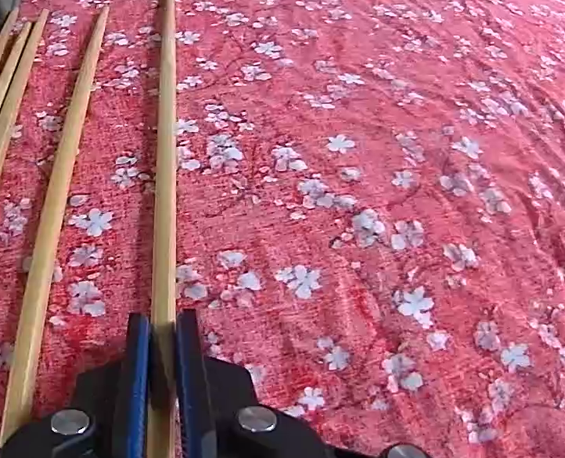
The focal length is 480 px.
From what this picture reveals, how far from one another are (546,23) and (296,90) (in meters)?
0.22

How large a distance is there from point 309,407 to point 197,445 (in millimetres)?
59

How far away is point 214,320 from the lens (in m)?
0.13

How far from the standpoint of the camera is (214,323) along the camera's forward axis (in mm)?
133

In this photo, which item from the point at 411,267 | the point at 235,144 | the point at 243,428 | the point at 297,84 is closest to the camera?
the point at 243,428

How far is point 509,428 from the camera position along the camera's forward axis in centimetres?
12.4

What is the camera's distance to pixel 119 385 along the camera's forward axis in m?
0.08

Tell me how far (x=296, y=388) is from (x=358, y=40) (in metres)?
0.17

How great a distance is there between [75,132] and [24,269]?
0.190 feet

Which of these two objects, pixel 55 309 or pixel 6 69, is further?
pixel 6 69

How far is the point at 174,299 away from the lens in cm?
13.3

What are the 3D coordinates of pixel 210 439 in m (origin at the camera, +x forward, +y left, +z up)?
(0.070, 0.010, -0.033)

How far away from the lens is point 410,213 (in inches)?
6.47

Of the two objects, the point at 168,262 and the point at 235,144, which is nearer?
the point at 168,262

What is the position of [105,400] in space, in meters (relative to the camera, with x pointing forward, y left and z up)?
(0.078, 0.030, -0.031)

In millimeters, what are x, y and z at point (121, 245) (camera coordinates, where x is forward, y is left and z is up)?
(143, 49, -5)

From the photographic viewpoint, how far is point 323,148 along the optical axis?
0.18 m

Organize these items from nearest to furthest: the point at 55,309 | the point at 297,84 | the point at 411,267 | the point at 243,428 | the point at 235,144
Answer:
the point at 243,428
the point at 55,309
the point at 411,267
the point at 235,144
the point at 297,84

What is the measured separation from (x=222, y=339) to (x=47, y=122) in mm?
112

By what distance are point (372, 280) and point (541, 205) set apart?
8.4 centimetres

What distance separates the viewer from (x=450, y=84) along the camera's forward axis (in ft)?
0.69

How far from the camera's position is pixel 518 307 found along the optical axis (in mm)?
148

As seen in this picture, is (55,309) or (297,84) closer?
(55,309)
